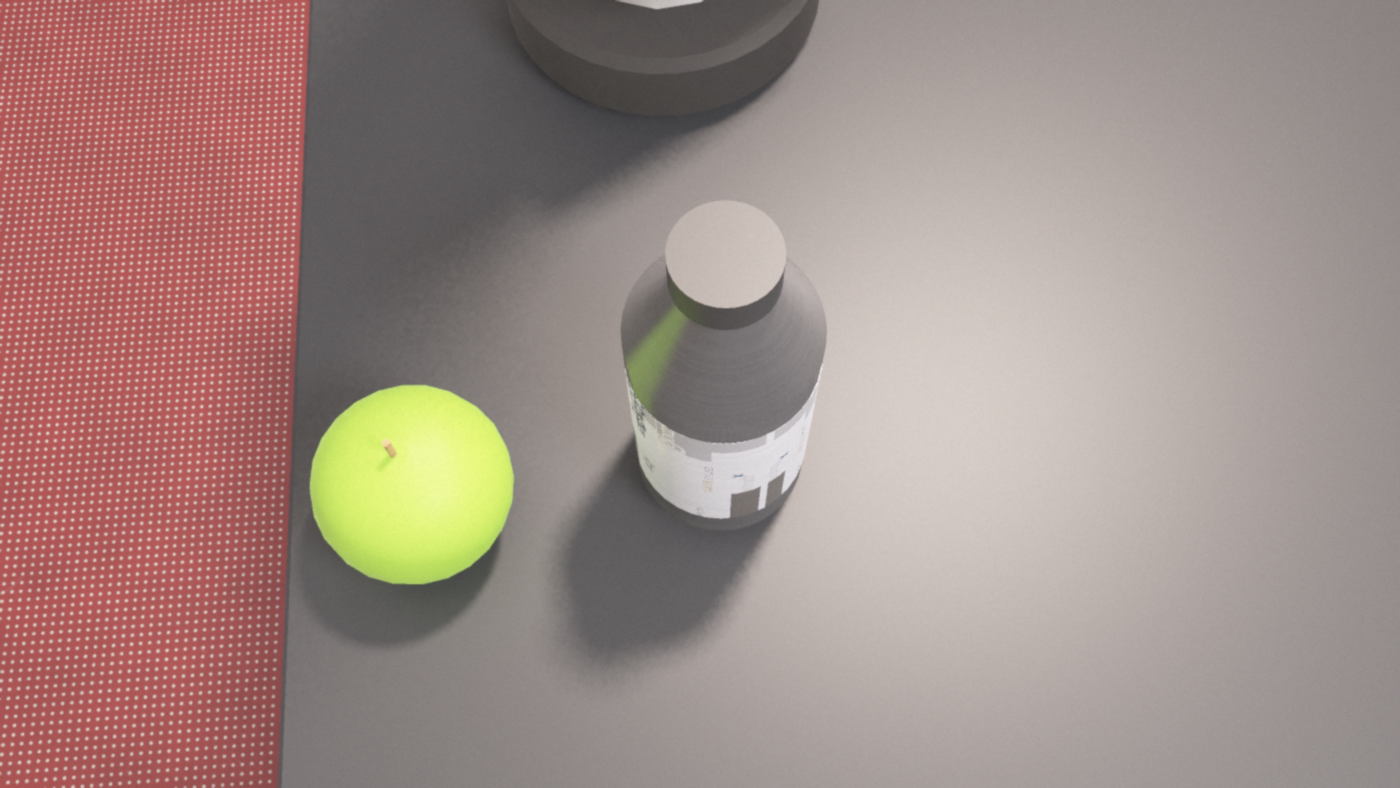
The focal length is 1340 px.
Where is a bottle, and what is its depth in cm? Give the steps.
Pixel: (722, 367)
Edge pixels: (626, 378), (824, 352)
Apparent size = √((824 - 626)² + (378 - 352)²) = 200 px
True size ≈ 5.4 cm
Depth = focal length × true size / apparent size = 1340 × 5.4 / 200 = 36.2 cm
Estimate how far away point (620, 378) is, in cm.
47.9
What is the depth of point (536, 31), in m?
0.500
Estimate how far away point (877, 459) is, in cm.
46.7
